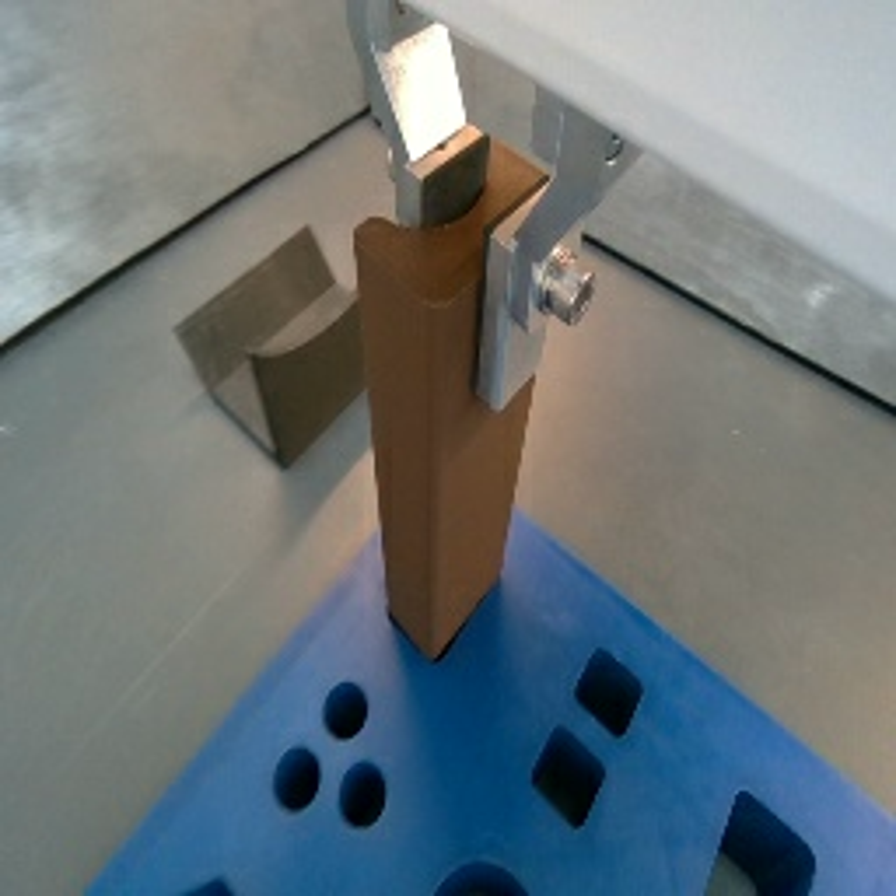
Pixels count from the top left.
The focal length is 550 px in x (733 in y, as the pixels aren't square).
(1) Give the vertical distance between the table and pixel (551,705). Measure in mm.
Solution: 49 mm.
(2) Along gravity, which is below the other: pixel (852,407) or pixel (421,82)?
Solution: Pixel (852,407).
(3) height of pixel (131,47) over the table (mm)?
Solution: 96 mm.
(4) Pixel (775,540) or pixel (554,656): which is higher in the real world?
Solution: Pixel (554,656).
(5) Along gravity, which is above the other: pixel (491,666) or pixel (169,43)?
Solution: Pixel (169,43).
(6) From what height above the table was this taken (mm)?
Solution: 271 mm.
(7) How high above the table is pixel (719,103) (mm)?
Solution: 243 mm.
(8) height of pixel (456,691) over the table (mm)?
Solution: 49 mm.
